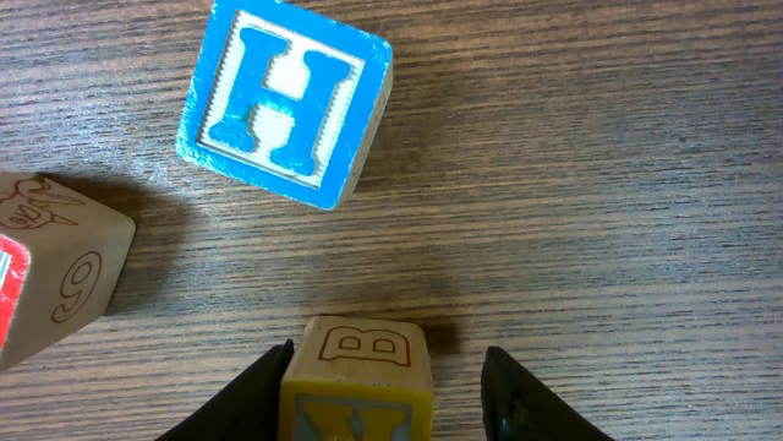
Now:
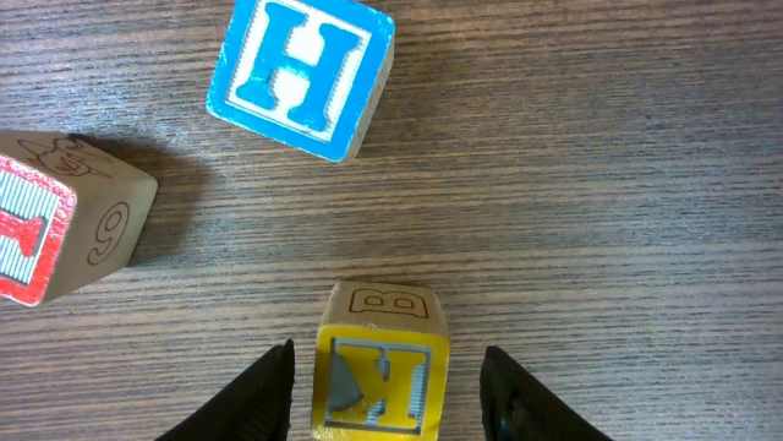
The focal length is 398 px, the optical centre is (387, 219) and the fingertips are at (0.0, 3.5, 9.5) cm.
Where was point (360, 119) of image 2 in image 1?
[354, 159]
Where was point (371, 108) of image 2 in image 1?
[367, 143]
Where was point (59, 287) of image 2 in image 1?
[17, 353]
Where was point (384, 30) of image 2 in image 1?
[380, 56]
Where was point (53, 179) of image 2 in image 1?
[3, 236]
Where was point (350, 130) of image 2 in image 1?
[343, 173]
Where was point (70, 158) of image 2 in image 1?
[31, 205]
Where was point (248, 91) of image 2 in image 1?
[224, 131]
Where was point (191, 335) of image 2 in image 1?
[176, 388]
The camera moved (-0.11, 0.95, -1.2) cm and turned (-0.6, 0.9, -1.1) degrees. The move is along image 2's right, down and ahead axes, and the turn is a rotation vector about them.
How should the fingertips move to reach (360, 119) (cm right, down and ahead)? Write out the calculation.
Same point in image 1: (354, 159)
Lens distortion: small
Without the rotation = (354, 159) rotated by (0.6, -0.9, 1.1) degrees = (349, 154)
Parallax in y = 154 - 119 = 35 px
Pixels from centre = 154 - 219 = -65 px
Depth = (focal length * move down - pixels from centre * move ahead) / parallax = (398 * 0.95 - (-65) * (-1.2)) / 35 = (378.1 - 78) / 35 = 300.1 / 35 = 8.6 cm
Right of the camera = (x - centre x) * depth / focal length = (360 - 387) * 8.6 / 398 = -0.6 cm
Down from the camera = (y - centre y) * depth / focal length = (119 - 219) * 8.6 / 398 = -2.2 cm
Offset = (right, down, depth) - fingertips = (-0.6, -2.2, 8.6) - (0.0, 3.5, 9.5) = (-0.6, -5.7, -0.9) cm
Between the fingers? no
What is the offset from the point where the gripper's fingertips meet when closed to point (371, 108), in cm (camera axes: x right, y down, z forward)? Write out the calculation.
Same point in image 1: (367, 143)
Lens distortion: small
Without the rotation = (367, 143) rotated by (0.6, -0.9, 1.1) degrees = (362, 138)
Parallax in y = 138 - 108 = 30 px
Pixels from centre = 138 - 219 = -81 px
Depth = (focal length * move down - pixels from centre * move ahead) / parallax = (398 * 0.95 - (-81) * (-1.2)) / 30 = (378.1 - 97.2) / 30 = 280.9 / 30 = 9.4 cm
Right of the camera = (x - centre x) * depth / focal length = (371 - 387) * 9.4 / 398 = -0.4 cm
Down from the camera = (y - centre y) * depth / focal length = (108 - 219) * 9.4 / 398 = -2.6 cm
Offset = (right, down, depth) - fingertips = (-0.4, -2.6, 9.4) - (0.0, 3.5, 9.5) = (-0.4, -6.1, -0.1) cm
Between the fingers? no
